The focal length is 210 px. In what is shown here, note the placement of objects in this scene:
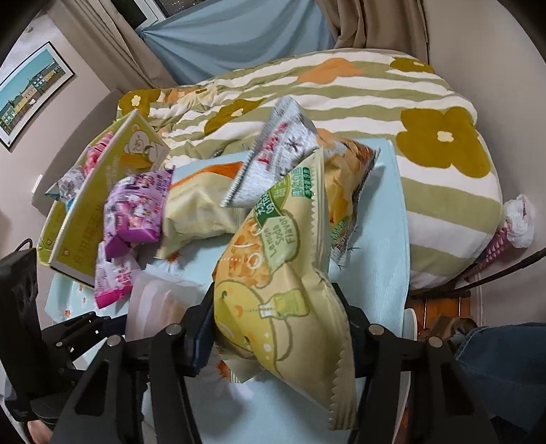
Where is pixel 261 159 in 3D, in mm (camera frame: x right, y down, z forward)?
(-8, -47, 156)

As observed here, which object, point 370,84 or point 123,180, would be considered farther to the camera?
point 370,84

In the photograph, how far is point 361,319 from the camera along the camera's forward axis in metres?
0.079

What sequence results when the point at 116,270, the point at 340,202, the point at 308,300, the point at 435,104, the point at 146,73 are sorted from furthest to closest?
the point at 146,73 > the point at 435,104 > the point at 116,270 > the point at 340,202 > the point at 308,300

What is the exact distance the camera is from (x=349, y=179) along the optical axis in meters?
0.145

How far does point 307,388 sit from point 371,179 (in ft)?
0.635

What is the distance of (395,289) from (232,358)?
129 mm

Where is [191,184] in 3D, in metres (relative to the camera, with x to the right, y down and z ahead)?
(-0.082, -0.038, 0.204)

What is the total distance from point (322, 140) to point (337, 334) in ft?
0.390

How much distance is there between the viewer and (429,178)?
0.356 metres

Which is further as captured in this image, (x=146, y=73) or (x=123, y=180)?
(x=146, y=73)

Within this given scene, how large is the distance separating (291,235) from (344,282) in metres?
0.106

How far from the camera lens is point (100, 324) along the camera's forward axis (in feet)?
0.411

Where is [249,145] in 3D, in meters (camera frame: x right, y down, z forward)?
(-0.068, -0.224, 0.596)

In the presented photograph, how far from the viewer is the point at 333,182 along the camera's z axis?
5.46 inches

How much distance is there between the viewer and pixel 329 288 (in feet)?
0.236

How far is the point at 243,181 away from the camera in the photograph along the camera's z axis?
6.28 inches

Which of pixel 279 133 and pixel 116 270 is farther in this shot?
pixel 116 270

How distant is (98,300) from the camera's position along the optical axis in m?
0.212

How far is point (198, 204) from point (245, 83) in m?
0.934

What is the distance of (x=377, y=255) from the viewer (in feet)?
0.529

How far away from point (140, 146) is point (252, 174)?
0.281m

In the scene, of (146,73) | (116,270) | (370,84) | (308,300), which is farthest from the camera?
(146,73)
